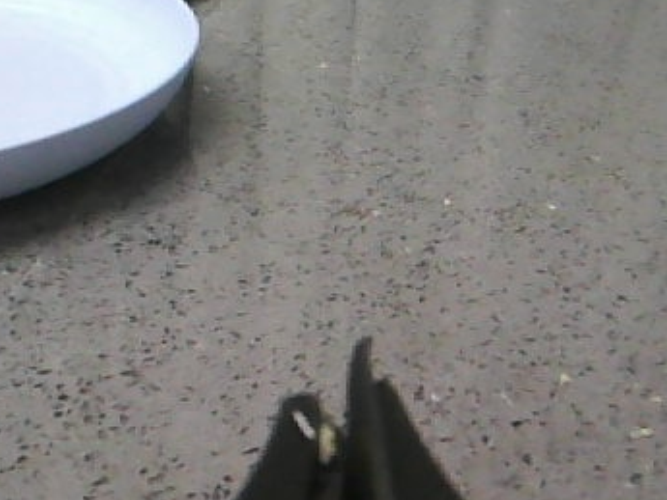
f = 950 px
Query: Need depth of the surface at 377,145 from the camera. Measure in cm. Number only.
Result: 34.8
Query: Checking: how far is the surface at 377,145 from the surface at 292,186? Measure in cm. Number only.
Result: 4.6
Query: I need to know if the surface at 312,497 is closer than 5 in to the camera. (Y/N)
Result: Y
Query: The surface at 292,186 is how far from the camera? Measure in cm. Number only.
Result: 31.7
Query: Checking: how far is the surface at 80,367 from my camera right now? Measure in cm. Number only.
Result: 23.3
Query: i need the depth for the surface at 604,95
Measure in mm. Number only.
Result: 401
